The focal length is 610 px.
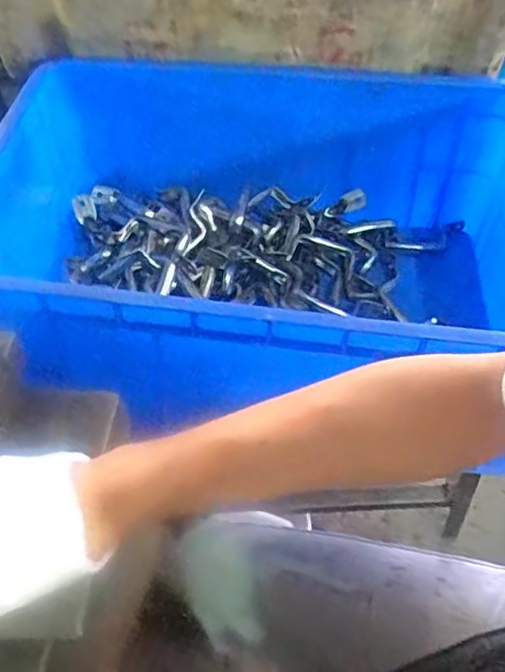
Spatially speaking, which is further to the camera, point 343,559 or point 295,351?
point 343,559

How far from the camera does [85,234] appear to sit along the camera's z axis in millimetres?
712

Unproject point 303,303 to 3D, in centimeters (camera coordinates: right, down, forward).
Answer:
(5.4, -3.6, 65.5)

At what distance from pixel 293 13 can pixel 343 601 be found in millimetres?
545

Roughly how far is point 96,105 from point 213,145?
0.14m

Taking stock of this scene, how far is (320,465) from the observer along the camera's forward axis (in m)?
0.29

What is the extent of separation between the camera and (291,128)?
27.40 inches

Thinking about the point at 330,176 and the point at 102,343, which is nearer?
the point at 102,343

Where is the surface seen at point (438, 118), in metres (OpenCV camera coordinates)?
(0.203, -0.238, 0.655)

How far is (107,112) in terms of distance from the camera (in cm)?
69.7

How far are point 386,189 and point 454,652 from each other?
499 millimetres

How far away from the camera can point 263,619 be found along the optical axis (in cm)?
53.1

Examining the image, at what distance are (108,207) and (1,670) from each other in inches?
21.17

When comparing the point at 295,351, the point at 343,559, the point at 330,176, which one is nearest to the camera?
the point at 295,351

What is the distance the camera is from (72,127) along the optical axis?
681mm

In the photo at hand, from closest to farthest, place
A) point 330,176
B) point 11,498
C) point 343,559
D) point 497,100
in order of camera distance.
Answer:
point 11,498 < point 343,559 < point 497,100 < point 330,176

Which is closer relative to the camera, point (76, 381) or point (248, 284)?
point (76, 381)

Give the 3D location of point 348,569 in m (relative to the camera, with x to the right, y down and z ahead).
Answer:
(0.077, 0.187, 0.502)

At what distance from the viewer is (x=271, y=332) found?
442 mm

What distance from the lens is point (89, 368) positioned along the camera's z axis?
487 millimetres

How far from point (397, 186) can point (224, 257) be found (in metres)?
0.24

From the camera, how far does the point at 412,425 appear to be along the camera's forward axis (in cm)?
28.7

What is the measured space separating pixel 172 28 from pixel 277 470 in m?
0.53
